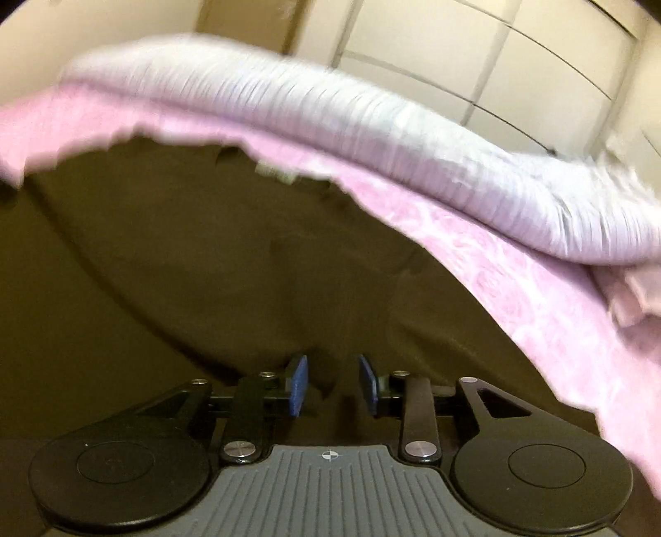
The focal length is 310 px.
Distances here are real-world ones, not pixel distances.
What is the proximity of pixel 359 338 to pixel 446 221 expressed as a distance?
0.268 m

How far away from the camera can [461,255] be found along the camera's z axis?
324 millimetres

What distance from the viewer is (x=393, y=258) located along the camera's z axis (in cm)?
24.1

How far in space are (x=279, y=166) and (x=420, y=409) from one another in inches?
14.39

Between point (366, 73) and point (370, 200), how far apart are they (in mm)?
1221

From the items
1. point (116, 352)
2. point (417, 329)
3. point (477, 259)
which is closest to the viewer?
point (116, 352)

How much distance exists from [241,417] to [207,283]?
5.09 inches

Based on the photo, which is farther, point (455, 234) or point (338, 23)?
point (338, 23)

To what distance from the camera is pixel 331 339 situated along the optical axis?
170 mm

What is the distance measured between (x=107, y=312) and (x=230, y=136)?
384 millimetres

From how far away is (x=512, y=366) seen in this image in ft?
0.606

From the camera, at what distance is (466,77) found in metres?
1.045

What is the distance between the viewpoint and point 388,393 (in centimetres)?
9.3

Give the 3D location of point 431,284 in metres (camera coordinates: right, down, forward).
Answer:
(0.075, -0.001, 0.228)

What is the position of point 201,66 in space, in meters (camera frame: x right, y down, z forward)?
(-0.278, -0.460, 0.472)

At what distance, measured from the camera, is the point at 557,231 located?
1.178ft

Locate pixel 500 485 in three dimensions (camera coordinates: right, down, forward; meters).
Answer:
(0.031, 0.038, 0.042)

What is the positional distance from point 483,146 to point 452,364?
38.6cm

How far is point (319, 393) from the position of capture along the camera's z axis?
14.6 centimetres

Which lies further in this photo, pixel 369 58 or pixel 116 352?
pixel 369 58

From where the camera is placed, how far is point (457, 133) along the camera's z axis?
40.9cm

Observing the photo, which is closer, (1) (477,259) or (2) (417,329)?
(2) (417,329)

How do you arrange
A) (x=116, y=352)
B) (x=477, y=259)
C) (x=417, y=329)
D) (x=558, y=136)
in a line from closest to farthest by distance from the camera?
(x=116, y=352) < (x=417, y=329) < (x=477, y=259) < (x=558, y=136)
